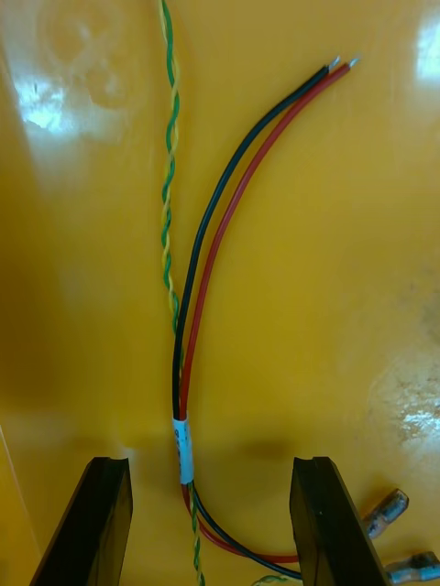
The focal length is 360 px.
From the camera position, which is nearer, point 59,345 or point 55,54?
point 55,54

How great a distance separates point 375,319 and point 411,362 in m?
0.017

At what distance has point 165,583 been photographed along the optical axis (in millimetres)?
132

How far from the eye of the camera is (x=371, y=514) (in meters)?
0.115

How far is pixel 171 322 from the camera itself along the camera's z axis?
0.100 meters

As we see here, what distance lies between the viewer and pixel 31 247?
0.311 feet

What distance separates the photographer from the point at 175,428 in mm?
106

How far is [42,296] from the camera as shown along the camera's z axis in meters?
0.099

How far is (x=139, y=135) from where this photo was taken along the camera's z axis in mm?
85

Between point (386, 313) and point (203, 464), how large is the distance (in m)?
0.072

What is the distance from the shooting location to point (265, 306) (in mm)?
97

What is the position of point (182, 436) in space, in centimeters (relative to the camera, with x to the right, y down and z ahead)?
(-0.9, 4.3, 10.7)

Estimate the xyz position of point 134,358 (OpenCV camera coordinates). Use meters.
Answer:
(-0.022, 0.019, 0.104)

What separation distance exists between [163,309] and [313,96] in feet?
0.207

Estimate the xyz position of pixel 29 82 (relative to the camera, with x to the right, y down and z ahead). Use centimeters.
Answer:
(-4.2, -4.9, 8.3)

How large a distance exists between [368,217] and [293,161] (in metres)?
0.023

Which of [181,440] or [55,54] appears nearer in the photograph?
[55,54]

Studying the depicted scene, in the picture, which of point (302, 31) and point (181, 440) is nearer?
point (302, 31)

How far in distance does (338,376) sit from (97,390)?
0.070 m

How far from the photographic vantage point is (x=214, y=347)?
102mm

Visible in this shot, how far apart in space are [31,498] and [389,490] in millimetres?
118
